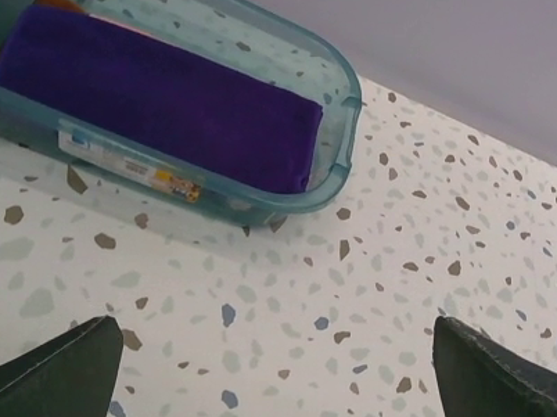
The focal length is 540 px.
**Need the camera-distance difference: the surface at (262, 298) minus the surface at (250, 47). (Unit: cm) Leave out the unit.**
-19.5

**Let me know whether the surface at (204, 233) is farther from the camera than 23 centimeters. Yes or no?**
Yes.

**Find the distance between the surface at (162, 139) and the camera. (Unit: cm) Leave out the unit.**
49.3

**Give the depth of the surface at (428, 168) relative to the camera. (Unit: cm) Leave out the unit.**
67.3

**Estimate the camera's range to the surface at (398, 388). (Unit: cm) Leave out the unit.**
48.4

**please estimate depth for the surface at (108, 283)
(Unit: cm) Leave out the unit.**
45.1

